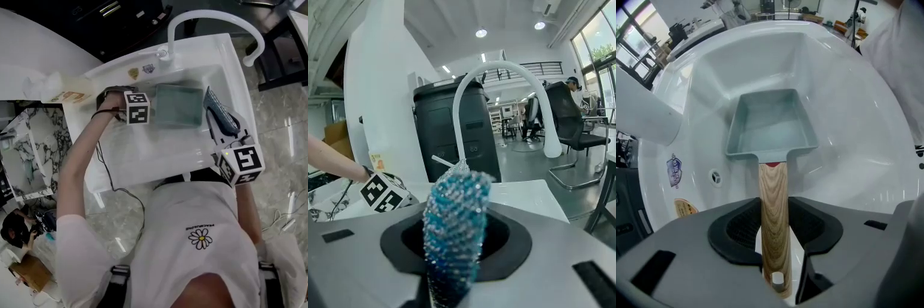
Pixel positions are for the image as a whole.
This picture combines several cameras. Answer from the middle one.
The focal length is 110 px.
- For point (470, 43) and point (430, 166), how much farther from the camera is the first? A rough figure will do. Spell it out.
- Two thousand seven hundred fifty-eight millimetres
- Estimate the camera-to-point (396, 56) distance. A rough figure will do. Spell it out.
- Five hundred seven millimetres
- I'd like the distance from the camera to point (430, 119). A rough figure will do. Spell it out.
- Seven hundred twenty-two millimetres
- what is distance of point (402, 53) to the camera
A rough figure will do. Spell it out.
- Five hundred forty-five millimetres
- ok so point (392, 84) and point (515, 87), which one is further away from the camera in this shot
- Point (515, 87)
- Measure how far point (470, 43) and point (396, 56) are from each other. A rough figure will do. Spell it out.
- Five thousand one hundred ninety-two millimetres
